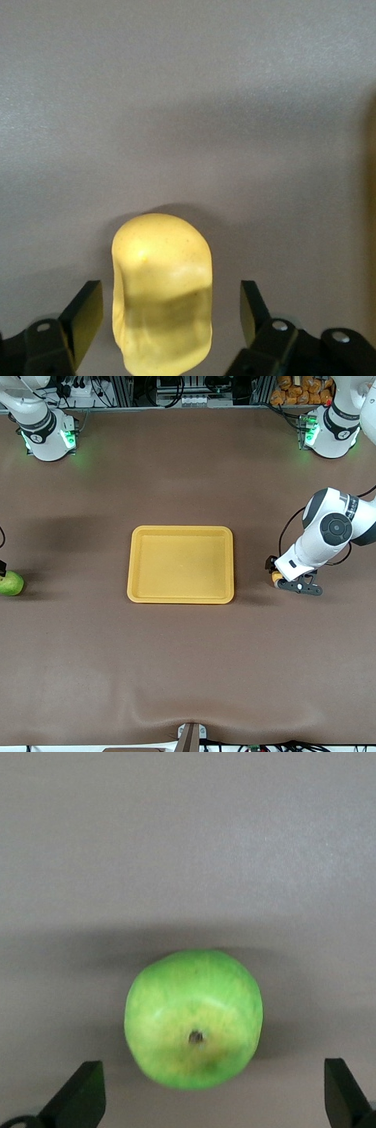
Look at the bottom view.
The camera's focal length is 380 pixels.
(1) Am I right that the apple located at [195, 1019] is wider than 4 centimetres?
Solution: yes
